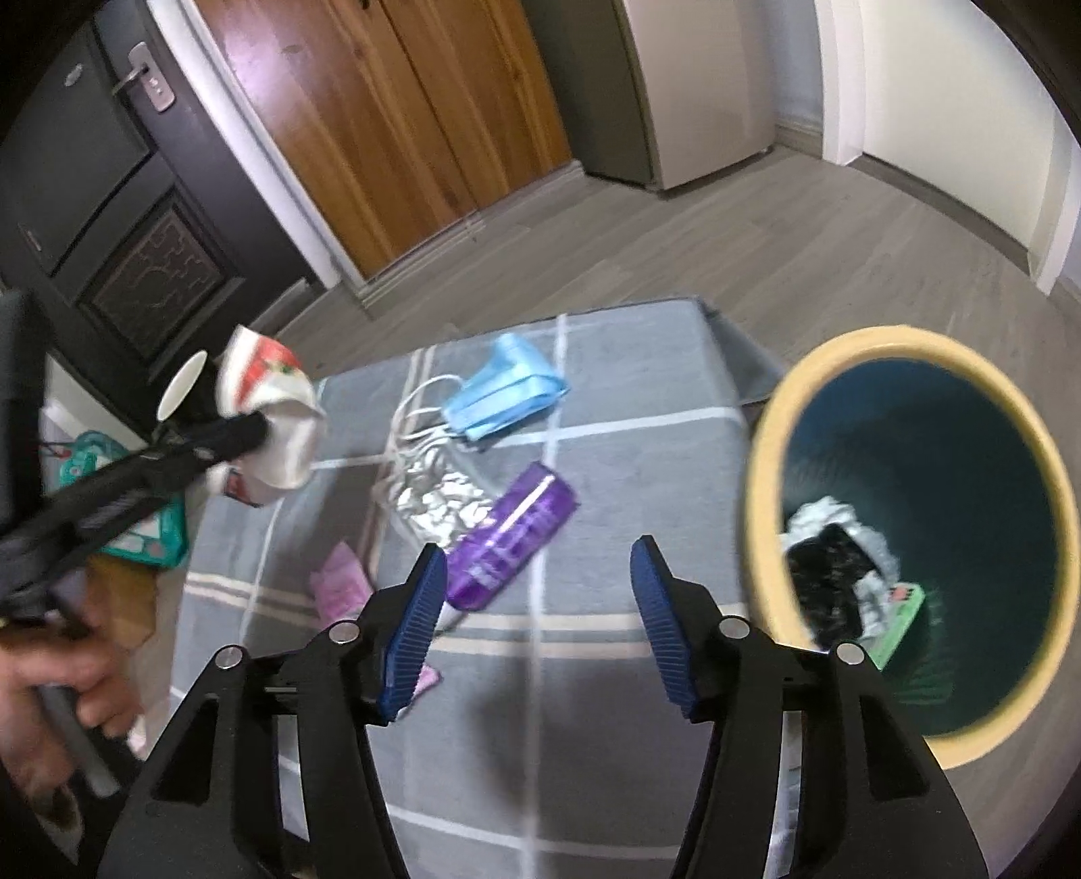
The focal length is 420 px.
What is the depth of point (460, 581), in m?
0.20
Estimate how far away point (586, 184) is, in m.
0.93
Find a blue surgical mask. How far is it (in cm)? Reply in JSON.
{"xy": [515, 383], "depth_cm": 25.3}
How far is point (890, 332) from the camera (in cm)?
18.9
